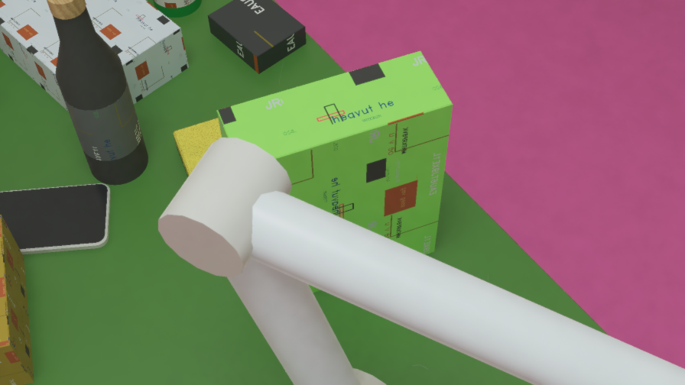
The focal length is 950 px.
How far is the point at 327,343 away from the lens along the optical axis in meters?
0.623

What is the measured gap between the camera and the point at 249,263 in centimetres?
54.5

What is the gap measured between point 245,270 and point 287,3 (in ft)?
4.930

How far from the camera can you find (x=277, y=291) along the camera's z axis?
56.7 centimetres

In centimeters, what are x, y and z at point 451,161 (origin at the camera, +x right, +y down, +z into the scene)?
(19.9, -5.7, 173.4)

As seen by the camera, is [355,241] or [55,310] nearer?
[355,241]

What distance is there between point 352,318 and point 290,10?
47.90 inches

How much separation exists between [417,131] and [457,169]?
3.244ft

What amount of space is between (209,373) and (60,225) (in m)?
0.219

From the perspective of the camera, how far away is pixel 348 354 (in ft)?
2.771

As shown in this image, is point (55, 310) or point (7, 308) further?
point (55, 310)

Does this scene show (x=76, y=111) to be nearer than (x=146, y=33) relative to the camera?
Yes

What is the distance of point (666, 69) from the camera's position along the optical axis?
1.862m

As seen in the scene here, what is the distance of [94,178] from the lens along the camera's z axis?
0.963 meters

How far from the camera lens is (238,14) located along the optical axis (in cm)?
106.0

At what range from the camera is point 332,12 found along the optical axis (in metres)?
1.966

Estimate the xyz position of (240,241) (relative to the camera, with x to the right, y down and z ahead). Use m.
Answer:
(-0.055, 0.026, 0.511)

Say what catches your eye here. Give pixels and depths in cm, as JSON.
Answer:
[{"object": "bottle", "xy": [97, 97], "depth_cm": 85.3}, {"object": "box", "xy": [360, 145], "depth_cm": 73.1}]
